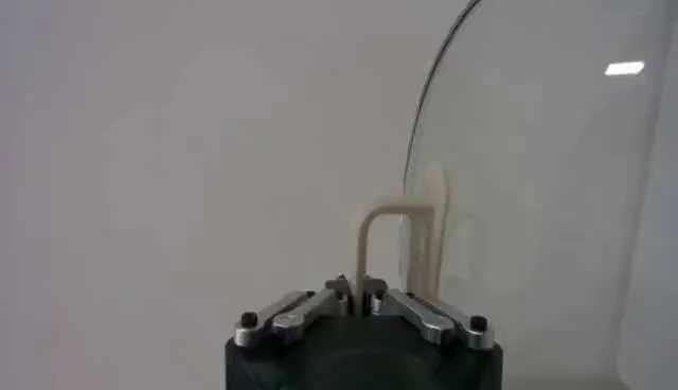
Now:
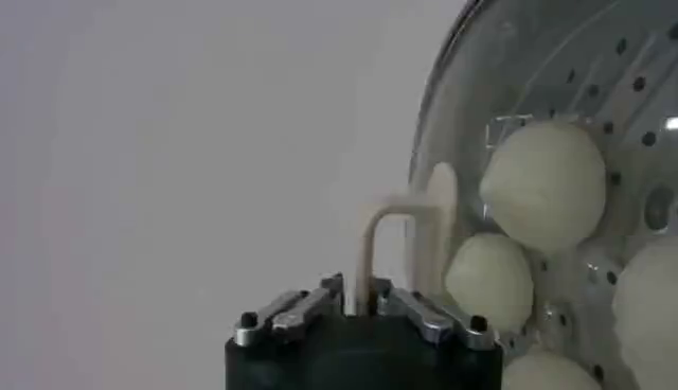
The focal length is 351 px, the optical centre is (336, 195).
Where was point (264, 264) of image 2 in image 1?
[366, 47]
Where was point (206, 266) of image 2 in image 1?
[307, 51]
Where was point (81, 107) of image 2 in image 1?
out of view
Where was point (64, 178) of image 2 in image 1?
out of view
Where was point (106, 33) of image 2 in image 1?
out of view
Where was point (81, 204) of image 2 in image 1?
out of view
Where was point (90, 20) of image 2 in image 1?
out of view
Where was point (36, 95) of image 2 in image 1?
out of view
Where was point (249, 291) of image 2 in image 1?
[349, 79]
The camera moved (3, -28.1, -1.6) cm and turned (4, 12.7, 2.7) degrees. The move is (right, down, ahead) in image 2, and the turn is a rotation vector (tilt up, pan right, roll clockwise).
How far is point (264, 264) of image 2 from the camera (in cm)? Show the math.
Match in image 1: (366, 47)
Lens distortion: small
Corrected for the turn = (366, 47) rotated by (-4, -12.7, -2.7) degrees = (282, 75)
Shift in y = 75 - 264 = -189 px
Pixels from centre = 75 - 195 = -120 px
Depth = (focal length * move down - pixels from centre * move ahead) / shift = (351 * (-28.1) - (-120) * (-1.6)) / (-189) = (-9863.1 - 192) / (-189) = -10055.1 / (-189) = 53.2 cm
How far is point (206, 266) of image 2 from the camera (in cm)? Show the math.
Match in image 1: (307, 51)
Lens distortion: small
Corrected for the turn = (307, 51) rotated by (-4, -12.7, -2.7) degrees = (221, 76)
Shift in y = 76 - 266 = -190 px
Pixels from centre = 76 - 195 = -119 px
Depth = (focal length * move down - pixels from centre * move ahead) / shift = (351 * (-28.1) - (-119) * (-1.6)) / (-190) = (-9863.1 - 190.4) / (-190) = -10053.5 / (-190) = 52.9 cm
